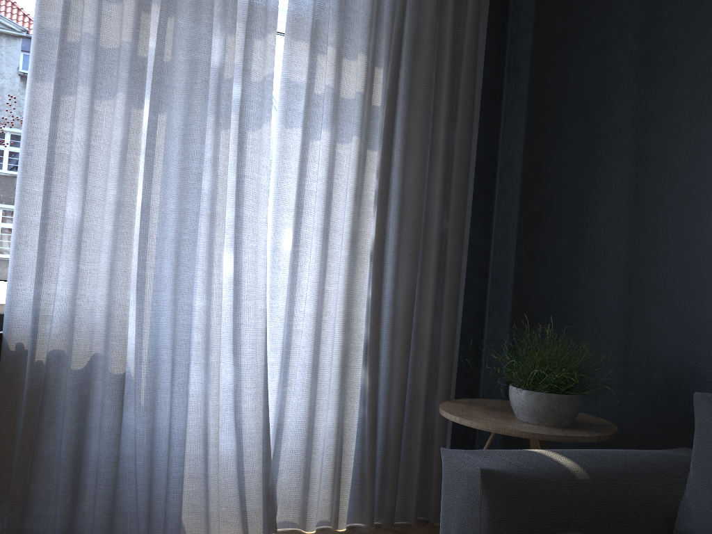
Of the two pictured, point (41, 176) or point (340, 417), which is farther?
point (340, 417)

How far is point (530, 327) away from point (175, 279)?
1.53m

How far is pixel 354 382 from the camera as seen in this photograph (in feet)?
8.37

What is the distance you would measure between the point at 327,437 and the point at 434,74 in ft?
5.30

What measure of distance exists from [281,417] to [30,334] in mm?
952

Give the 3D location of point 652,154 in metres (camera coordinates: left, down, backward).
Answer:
(-1.06, -0.44, -2.20)

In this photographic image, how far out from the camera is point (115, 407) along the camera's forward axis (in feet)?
7.19

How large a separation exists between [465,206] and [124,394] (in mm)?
1613

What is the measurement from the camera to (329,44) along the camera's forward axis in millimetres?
2547

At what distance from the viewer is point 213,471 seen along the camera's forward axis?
2290mm

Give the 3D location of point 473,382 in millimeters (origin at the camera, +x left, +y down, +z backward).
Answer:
(-575, 517, -3028)

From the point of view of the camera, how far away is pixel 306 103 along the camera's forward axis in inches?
97.2

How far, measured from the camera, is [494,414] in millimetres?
2105

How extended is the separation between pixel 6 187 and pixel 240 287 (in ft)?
3.39

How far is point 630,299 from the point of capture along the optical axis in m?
2.23

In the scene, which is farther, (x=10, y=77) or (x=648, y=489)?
(x=10, y=77)

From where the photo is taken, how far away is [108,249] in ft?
7.31

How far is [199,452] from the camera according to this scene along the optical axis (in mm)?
2312

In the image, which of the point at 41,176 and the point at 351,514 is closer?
the point at 41,176

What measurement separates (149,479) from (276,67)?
185 cm

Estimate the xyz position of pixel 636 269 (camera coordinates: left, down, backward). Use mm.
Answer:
(-1010, -27, -2220)

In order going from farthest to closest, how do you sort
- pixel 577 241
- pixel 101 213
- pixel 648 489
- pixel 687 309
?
pixel 577 241 > pixel 101 213 > pixel 687 309 > pixel 648 489

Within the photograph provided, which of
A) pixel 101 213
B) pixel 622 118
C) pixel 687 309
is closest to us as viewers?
pixel 687 309
